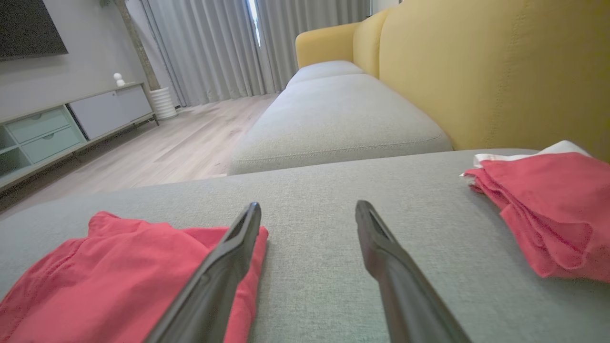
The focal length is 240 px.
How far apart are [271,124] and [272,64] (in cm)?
309.0

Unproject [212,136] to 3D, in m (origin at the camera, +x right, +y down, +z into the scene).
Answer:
(-0.794, -0.467, 2.009)

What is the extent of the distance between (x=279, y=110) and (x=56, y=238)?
2.244 feet

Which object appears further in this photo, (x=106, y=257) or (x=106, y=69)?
(x=106, y=69)

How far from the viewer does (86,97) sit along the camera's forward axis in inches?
75.11

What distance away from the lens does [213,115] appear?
9.084 ft

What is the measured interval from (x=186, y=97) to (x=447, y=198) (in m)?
4.17

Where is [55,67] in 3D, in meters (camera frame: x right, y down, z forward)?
(-2.236, -1.098, 1.965)

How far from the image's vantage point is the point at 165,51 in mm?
3294

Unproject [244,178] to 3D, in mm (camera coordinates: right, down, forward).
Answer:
(-102, -20, 395)

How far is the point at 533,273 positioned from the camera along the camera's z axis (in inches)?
6.68

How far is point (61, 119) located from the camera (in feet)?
5.62

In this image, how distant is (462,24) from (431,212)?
0.51m

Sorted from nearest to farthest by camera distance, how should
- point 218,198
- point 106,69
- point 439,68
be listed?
point 218,198, point 439,68, point 106,69

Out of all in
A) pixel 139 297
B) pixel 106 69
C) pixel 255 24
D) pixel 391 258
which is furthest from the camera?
pixel 255 24

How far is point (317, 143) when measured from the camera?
0.56 metres

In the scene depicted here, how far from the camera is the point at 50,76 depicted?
192.7 centimetres

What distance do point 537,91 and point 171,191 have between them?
667mm

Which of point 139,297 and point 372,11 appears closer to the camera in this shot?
point 139,297

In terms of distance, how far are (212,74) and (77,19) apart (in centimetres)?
153.8

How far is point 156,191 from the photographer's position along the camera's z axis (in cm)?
40.5

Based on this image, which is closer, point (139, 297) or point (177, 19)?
point (139, 297)

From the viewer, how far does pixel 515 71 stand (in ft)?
1.31
